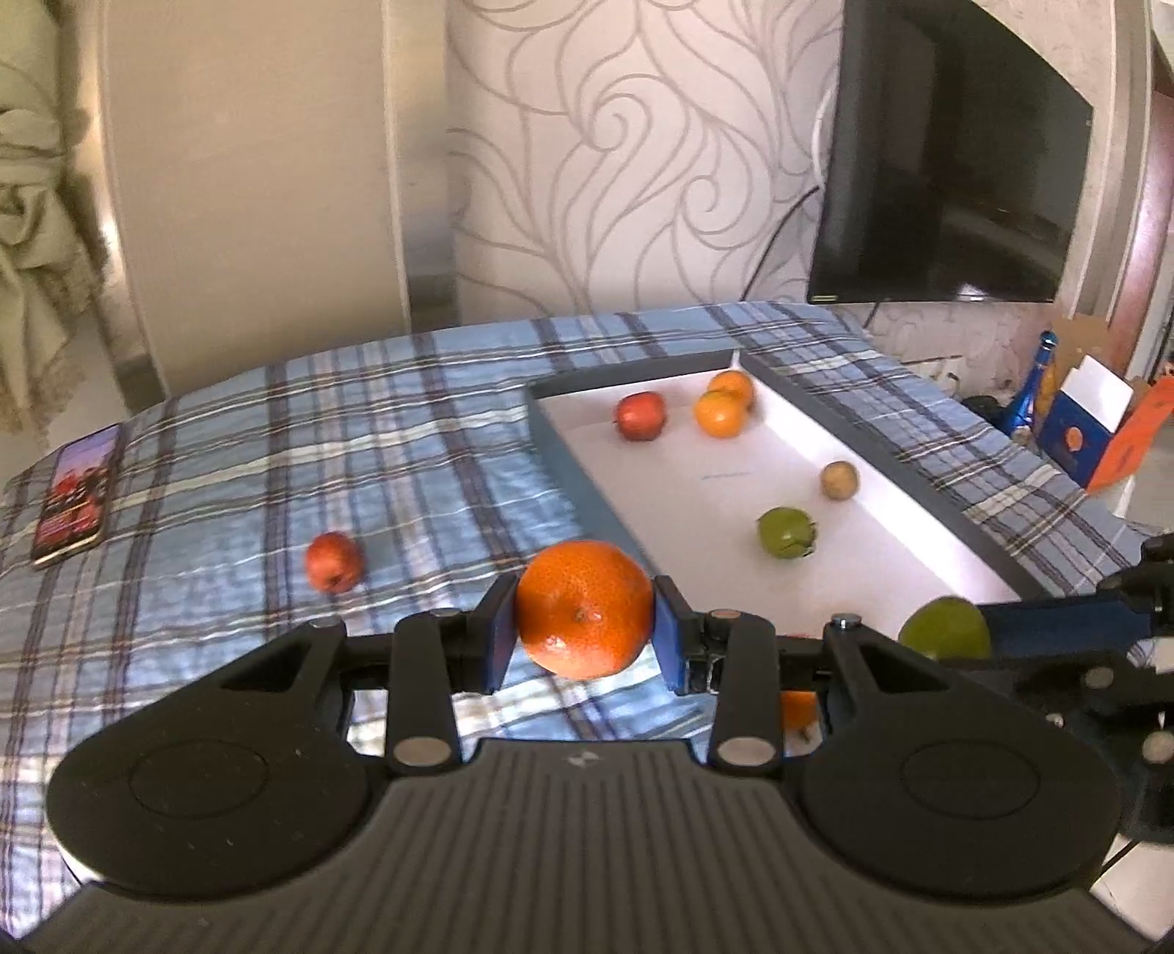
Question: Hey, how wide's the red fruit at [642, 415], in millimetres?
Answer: 34

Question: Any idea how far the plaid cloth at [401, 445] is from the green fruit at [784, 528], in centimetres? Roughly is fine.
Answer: 25

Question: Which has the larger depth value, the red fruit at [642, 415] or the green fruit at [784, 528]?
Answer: red fruit

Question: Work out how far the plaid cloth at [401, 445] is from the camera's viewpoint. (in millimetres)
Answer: 360

